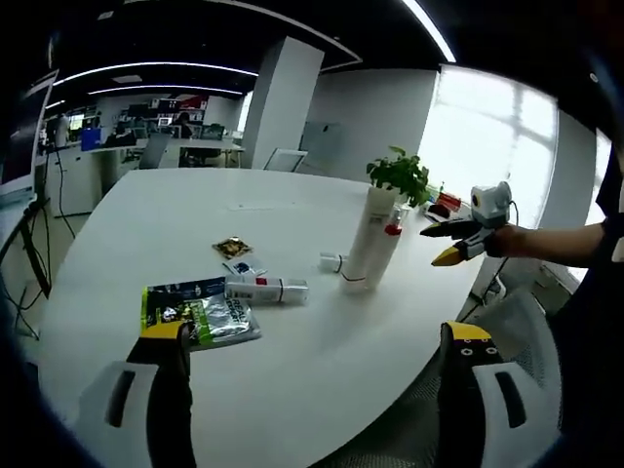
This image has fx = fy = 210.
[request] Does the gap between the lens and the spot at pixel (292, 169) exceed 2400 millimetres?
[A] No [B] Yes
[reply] A
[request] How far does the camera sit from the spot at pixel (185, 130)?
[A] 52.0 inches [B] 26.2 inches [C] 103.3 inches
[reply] C
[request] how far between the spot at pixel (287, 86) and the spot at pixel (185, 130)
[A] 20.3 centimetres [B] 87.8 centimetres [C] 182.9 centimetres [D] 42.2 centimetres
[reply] C
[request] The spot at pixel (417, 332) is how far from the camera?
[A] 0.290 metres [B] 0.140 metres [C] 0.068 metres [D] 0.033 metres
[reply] A
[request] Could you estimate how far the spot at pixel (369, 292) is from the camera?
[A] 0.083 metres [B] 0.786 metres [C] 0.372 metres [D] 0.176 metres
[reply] C
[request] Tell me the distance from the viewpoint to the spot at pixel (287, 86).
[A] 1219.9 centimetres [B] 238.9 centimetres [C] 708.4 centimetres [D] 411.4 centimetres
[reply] B
